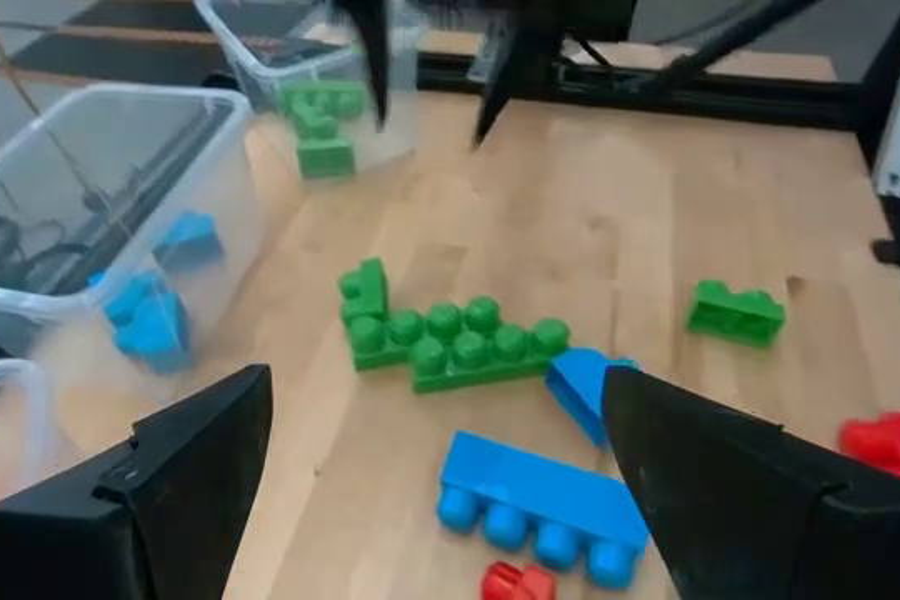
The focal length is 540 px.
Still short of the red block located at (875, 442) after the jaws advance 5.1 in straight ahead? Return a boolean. true
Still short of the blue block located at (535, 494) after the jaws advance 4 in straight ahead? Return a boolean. true
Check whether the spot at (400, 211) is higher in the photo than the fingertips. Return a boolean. true
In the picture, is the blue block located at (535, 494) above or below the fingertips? below
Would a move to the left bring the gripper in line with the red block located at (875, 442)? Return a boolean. false
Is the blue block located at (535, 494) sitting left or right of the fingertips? right
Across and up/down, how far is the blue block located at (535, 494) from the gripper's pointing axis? 3.4 in to the right; 6.9 in down
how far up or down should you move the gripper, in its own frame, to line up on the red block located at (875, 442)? 5.8 in down
